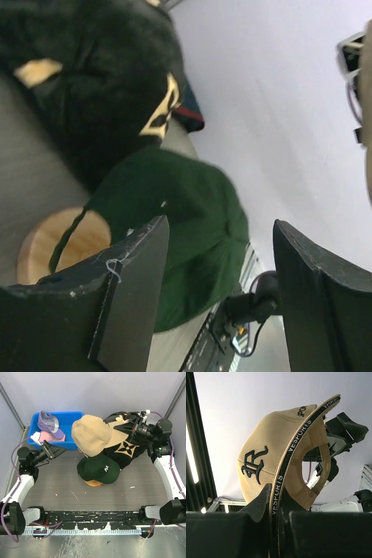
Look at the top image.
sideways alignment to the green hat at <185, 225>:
left: 3 cm
